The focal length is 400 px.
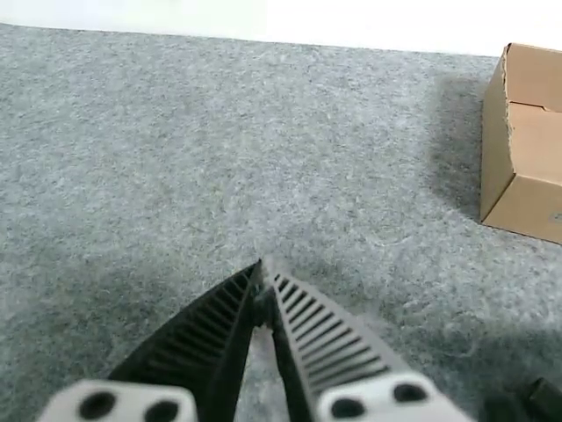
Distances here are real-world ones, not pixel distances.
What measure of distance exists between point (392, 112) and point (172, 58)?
21.9 cm

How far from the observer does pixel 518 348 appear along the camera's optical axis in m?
0.215

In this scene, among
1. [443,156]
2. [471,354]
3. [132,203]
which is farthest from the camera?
[443,156]

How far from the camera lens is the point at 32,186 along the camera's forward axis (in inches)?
11.36

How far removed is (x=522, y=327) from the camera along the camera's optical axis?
22.3 centimetres

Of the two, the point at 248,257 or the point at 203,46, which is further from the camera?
the point at 203,46

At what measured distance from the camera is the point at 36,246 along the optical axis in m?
0.256

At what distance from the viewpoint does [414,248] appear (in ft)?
0.838

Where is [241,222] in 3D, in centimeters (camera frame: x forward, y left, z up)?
(26.7, 2.6, -0.8)

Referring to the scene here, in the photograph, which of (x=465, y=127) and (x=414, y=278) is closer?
(x=414, y=278)

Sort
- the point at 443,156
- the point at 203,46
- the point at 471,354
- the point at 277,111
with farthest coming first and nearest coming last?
1. the point at 203,46
2. the point at 277,111
3. the point at 443,156
4. the point at 471,354

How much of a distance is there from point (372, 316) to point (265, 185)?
11.8 centimetres

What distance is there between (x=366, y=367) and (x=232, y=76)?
338mm

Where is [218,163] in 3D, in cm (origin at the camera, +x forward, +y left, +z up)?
(30.3, 4.8, 3.6)

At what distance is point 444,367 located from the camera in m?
0.209

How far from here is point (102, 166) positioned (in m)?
0.301

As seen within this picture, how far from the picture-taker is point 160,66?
384 millimetres

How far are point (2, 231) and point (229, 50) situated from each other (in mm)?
260

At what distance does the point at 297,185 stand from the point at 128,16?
283mm

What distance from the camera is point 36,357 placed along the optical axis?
0.213 meters

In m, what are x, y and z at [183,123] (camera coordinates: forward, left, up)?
(0.332, 0.081, 0.073)

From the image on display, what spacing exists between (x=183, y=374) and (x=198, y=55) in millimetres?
369

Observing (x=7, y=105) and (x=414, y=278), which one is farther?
(x=7, y=105)
